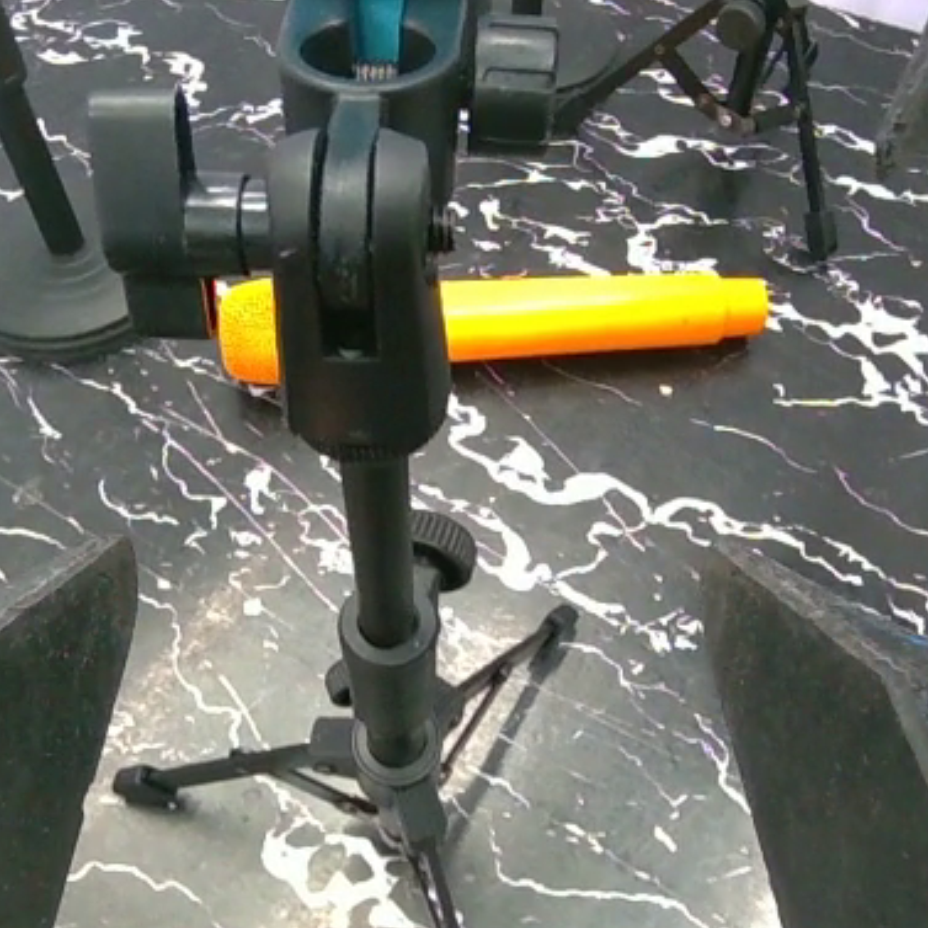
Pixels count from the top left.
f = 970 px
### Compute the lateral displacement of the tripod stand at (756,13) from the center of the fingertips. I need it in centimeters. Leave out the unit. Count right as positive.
14.6

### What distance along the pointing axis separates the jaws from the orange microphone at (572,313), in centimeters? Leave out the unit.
22.1

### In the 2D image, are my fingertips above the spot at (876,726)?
Yes.

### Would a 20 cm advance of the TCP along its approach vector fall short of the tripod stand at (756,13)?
Yes.

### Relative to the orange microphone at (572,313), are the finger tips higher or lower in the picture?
Lower.

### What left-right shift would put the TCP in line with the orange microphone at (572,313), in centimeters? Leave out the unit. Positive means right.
6.1

